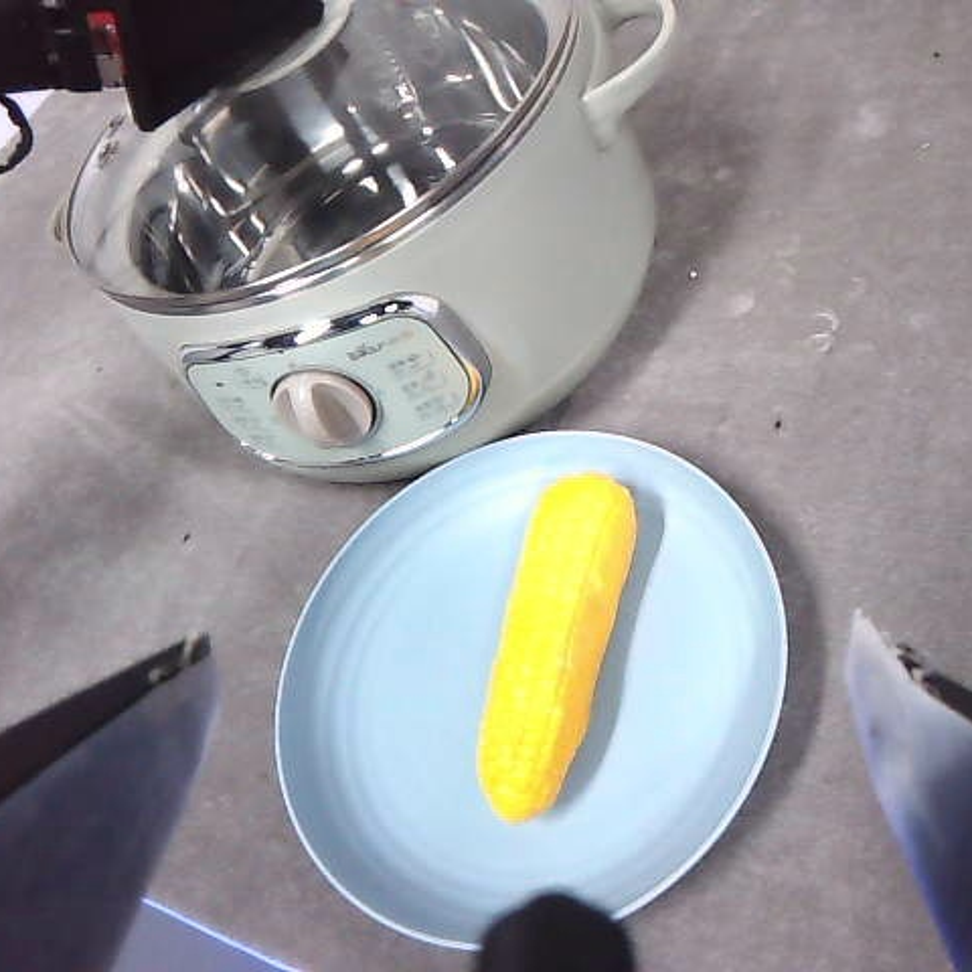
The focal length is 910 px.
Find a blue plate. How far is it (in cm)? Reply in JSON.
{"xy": [395, 636], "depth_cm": 38.3}
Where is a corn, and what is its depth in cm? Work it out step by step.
Pixel: (576, 557)
Edge pixels: (506, 818), (598, 473)
Size in pixels = sqrt((598 - 506)^2 + (818 - 473)^2) = 357 px
True size ≈ 13.1 cm
Depth = focal length * true size / size in pixels = 910 * 13.1 / 357 = 33.4 cm
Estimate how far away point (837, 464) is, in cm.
36.2
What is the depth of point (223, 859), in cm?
36.1
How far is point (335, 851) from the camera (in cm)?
32.5
